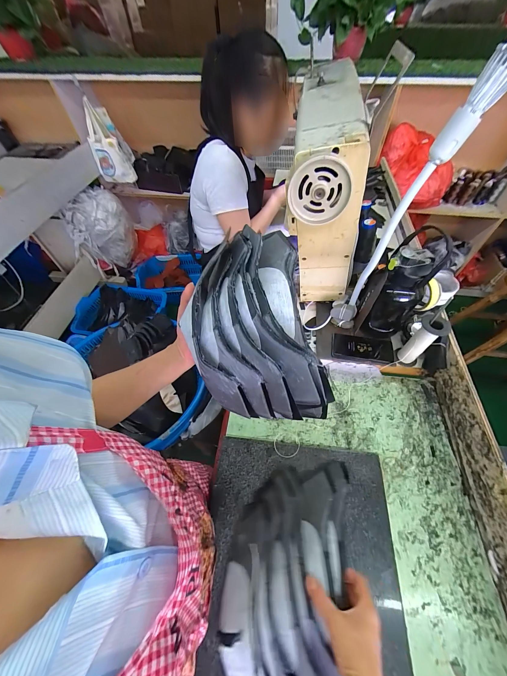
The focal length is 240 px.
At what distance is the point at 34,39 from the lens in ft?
4.579

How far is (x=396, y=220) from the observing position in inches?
17.40

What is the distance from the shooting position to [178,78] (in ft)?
4.245

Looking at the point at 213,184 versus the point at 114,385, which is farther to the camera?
the point at 213,184

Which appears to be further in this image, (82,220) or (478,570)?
(82,220)

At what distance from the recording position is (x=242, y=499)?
45.6cm

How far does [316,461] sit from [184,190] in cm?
176.0

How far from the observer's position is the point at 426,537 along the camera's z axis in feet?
1.410

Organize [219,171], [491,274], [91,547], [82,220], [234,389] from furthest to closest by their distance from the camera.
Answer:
1. [491,274]
2. [82,220]
3. [219,171]
4. [234,389]
5. [91,547]

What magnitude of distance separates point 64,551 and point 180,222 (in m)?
2.132

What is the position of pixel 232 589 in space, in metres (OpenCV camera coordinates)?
(-0.031, 0.392, 0.355)

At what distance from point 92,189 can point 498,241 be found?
2.889 meters

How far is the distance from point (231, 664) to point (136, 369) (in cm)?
43.6

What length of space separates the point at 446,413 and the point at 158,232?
2104mm

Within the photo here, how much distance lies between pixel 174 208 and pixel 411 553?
89.69 inches

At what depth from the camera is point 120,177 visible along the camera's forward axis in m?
1.493

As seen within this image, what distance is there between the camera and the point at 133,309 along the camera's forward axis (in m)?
1.761

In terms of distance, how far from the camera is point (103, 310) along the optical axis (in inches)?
69.48

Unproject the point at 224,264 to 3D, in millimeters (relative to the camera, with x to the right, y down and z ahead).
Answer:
(-46, -118, 396)

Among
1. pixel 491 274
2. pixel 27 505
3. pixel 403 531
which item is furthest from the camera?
pixel 491 274

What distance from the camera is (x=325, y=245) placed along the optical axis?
0.573m

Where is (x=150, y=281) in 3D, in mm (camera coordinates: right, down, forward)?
(-777, -422, 1865)

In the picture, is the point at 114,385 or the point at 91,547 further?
the point at 114,385
